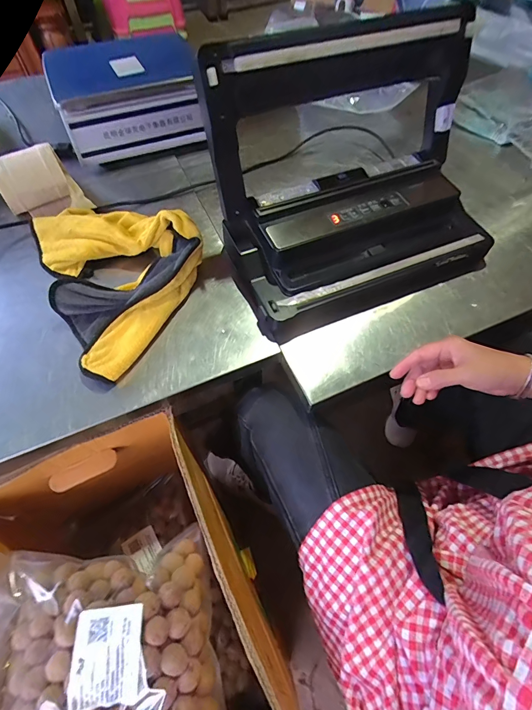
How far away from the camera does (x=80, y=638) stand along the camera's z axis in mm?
340

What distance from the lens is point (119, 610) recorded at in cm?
35.0

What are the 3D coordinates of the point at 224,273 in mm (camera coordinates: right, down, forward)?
(-67, -131, 575)

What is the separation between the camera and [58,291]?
0.480 meters

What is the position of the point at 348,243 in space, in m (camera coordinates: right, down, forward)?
(0.121, -0.164, 0.526)

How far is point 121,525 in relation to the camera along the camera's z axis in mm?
676

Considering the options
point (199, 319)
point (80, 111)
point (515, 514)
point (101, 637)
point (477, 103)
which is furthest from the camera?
point (477, 103)

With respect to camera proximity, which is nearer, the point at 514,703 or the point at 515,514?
the point at 514,703

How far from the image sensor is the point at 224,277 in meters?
0.574

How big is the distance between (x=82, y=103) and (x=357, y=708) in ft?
3.047

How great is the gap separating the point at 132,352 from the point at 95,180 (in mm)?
425

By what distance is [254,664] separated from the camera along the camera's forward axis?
14.03 inches

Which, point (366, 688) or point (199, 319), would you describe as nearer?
point (366, 688)

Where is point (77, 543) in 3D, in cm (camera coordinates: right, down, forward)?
(-34.8, 34.7, 66.3)

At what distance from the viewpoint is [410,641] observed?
337 millimetres

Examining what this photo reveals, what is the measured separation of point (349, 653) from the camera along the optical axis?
373 millimetres

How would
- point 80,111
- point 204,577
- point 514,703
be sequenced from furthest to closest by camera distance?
point 80,111 → point 204,577 → point 514,703

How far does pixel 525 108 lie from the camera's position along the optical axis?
772 millimetres

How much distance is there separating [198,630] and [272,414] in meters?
0.255

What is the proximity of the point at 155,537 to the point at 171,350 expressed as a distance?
1.216 ft

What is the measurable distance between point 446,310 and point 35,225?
0.654 m

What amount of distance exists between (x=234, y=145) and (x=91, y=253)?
0.887ft

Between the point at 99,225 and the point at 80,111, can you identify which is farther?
the point at 80,111
